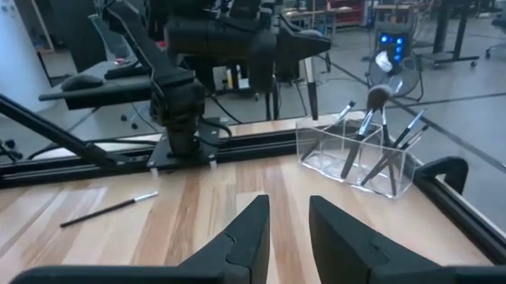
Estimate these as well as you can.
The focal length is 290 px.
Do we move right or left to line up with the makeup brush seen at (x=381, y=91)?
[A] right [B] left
A
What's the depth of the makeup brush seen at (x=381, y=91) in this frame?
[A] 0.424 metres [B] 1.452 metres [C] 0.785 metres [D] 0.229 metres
A
